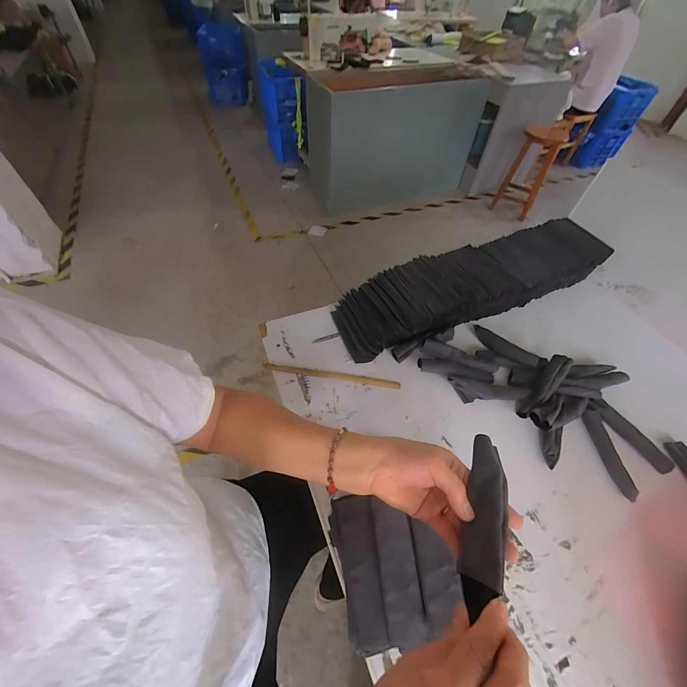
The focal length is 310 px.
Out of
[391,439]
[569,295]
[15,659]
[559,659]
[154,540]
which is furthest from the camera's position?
[569,295]

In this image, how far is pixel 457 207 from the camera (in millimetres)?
2469

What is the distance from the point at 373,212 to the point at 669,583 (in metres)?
2.480

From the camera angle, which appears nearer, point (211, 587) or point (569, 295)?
point (211, 587)

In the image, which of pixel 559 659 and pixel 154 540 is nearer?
pixel 154 540

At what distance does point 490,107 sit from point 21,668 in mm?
2982

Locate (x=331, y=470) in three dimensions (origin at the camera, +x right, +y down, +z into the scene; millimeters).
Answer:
(-12, 135, 325)

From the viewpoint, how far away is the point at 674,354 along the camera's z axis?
676 millimetres

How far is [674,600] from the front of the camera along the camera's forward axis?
40.8 centimetres

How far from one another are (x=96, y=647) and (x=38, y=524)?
83 mm

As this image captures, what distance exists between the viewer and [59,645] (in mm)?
169

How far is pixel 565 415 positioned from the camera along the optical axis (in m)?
0.536

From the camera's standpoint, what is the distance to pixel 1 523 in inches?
6.07

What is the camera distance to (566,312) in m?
0.795

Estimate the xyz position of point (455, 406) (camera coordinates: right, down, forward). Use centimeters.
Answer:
(21.1, 11.8, 57.4)

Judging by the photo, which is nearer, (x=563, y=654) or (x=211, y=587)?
(x=211, y=587)

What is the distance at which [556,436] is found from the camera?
1.752 ft

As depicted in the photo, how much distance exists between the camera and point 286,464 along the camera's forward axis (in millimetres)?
345

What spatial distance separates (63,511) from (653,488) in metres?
0.748

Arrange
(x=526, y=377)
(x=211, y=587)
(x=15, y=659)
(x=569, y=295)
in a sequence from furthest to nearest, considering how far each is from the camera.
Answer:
(x=569, y=295), (x=526, y=377), (x=211, y=587), (x=15, y=659)

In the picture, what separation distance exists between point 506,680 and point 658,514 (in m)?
0.484

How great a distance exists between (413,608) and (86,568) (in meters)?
0.333

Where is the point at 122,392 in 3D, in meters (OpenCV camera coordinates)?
(-0.179, 0.040, 0.248)
